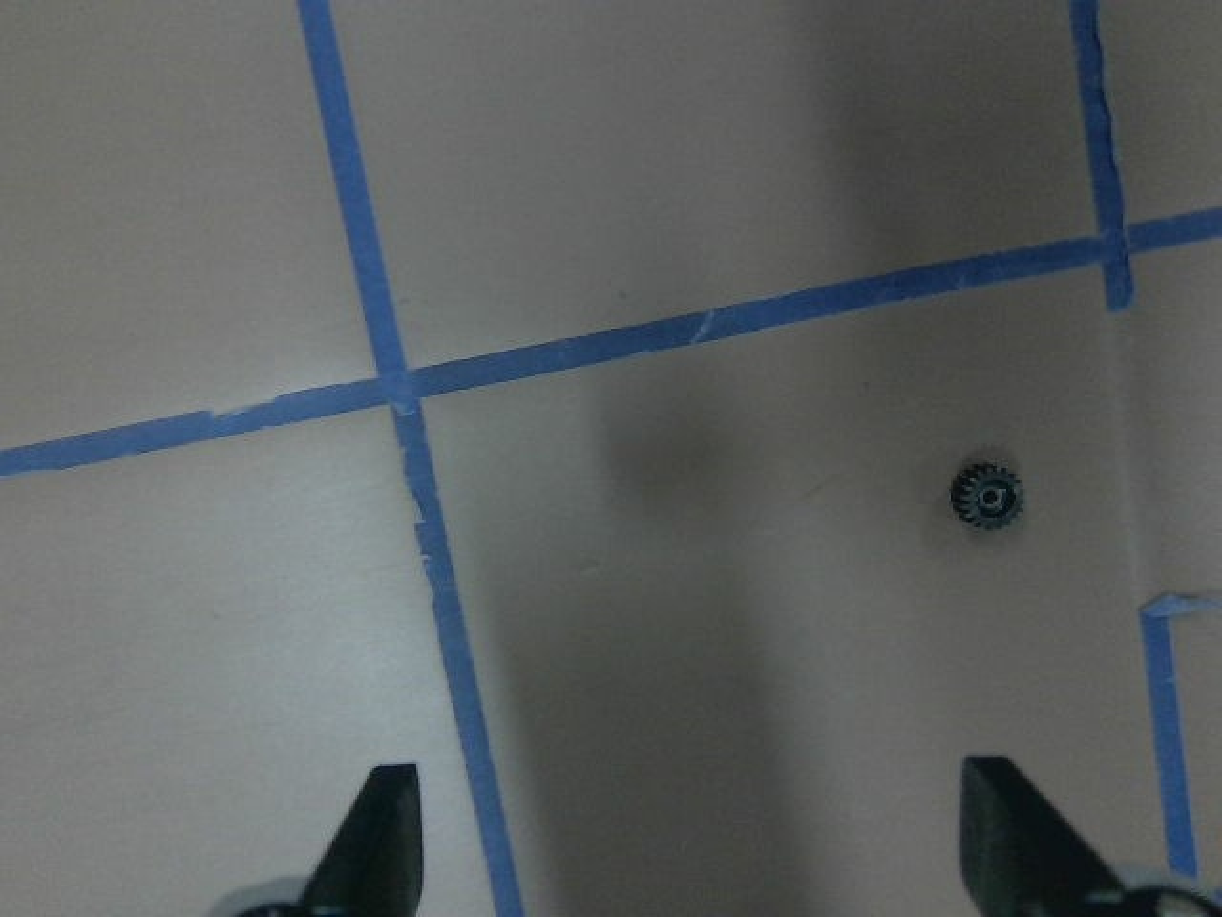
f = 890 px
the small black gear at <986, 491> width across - 2.4 cm
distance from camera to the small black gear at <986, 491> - 30.0 cm
